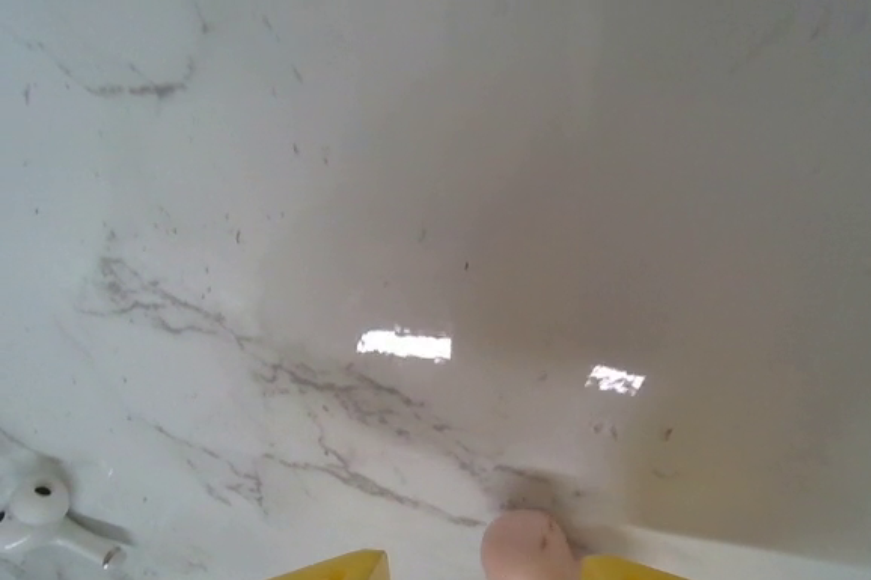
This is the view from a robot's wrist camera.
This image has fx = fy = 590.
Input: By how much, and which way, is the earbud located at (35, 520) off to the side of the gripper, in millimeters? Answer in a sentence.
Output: Compared with the fingertips, the earbud located at (35, 520) sits off to the side by 113 mm left.
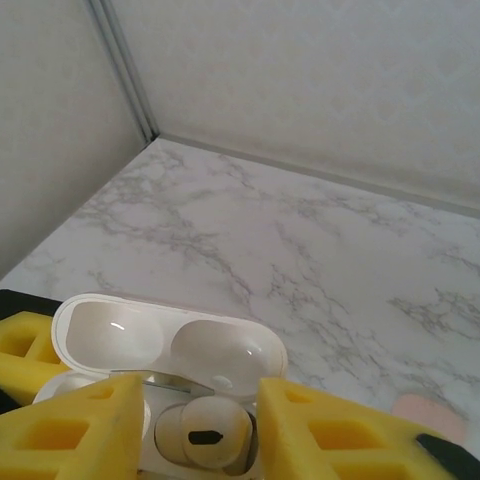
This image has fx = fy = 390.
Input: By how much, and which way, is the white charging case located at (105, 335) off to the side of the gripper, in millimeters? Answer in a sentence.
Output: Compared with the fingertips, the white charging case located at (105, 335) sits off to the side by 26 mm left.
